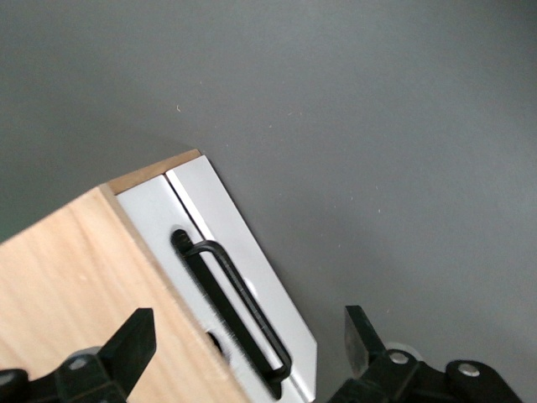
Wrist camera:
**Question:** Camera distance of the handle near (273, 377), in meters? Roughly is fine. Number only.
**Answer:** 0.33

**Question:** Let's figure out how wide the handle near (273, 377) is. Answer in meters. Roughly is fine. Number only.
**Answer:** 0.04

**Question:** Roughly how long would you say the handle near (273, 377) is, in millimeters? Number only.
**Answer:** 164

